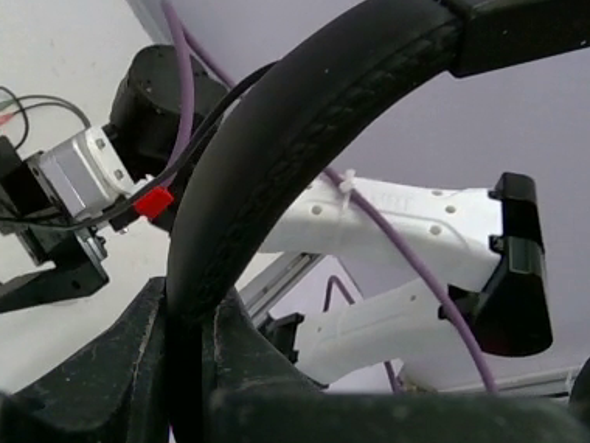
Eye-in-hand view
<question>The point at (x=395, y=62) to the point at (x=370, y=13), how far? In millimetres, please.</question>
<answer>13</answer>
<question>In this picture, how far from the camera is the point at (x=413, y=112)? In millimetres, please.</question>
<answer>824</answer>
<question>How far back from the lens is the point at (x=517, y=69)? In millimetres, please.</question>
<answer>744</answer>
